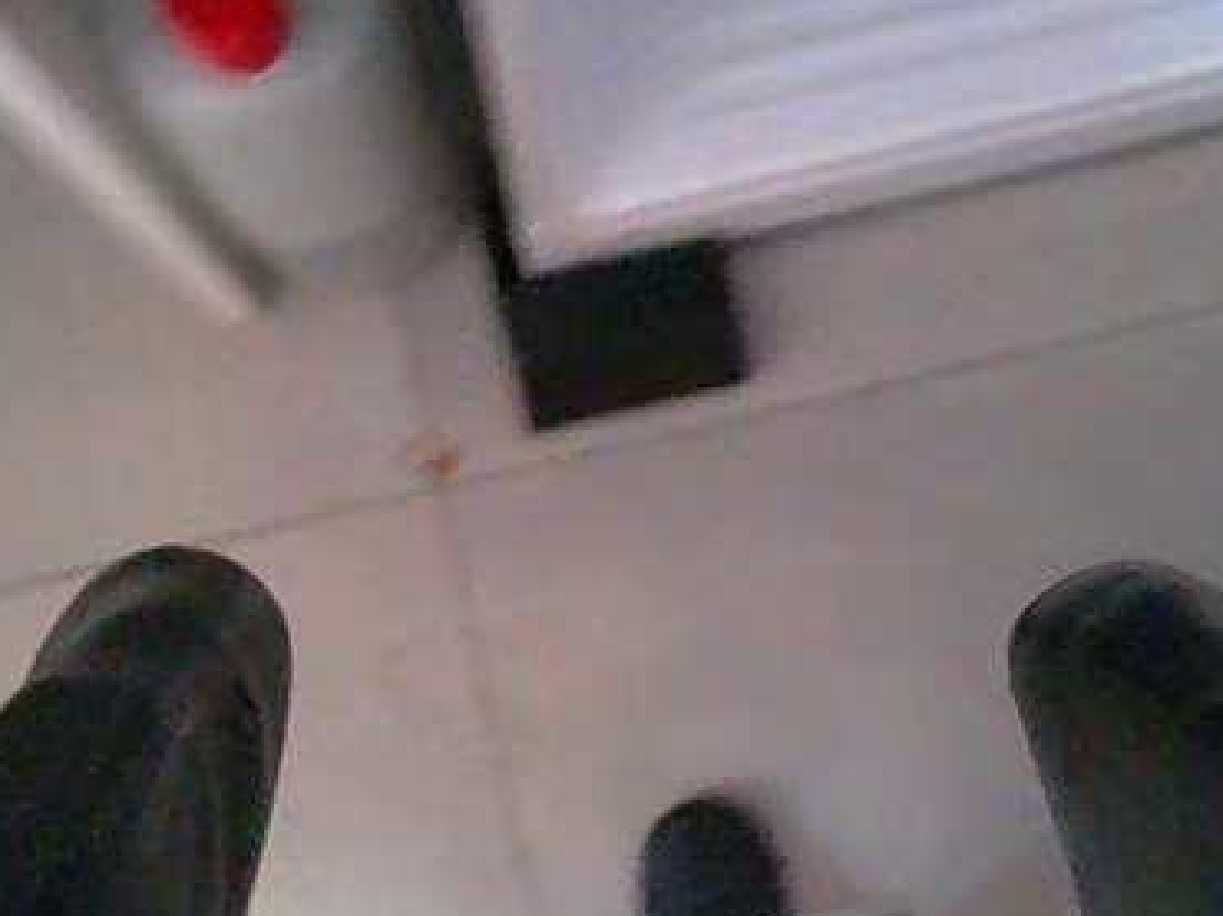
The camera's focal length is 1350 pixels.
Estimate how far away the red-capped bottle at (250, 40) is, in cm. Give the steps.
True size ≈ 9.4 cm
Edges: (121, 78), (390, 0)
Size in pixels = √((390 − 121)² + (78 − 0)²) = 280 px
Distance = focal length × true size ÷ size in pixels = 1350 × 9.4 ÷ 280 = 45.3 cm
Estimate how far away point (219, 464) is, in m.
0.661
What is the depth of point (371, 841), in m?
0.645
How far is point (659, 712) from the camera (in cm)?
64.3
